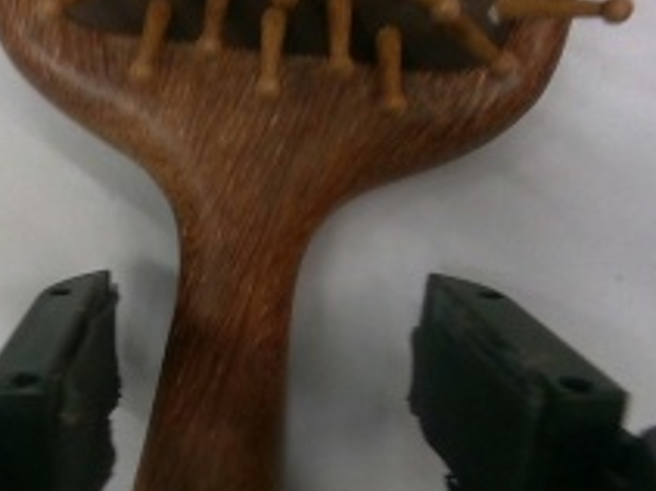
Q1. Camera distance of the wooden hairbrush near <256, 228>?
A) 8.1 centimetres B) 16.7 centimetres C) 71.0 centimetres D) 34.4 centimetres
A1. A)

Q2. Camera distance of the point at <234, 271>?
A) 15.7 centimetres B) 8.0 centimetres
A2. B)

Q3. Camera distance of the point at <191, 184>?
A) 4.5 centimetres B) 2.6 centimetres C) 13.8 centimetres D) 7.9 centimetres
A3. D)

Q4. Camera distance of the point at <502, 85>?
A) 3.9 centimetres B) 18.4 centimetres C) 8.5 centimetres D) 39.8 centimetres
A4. C)

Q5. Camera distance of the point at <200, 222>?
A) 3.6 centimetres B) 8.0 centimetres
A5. B)

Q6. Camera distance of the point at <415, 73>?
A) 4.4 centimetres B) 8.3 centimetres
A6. B)

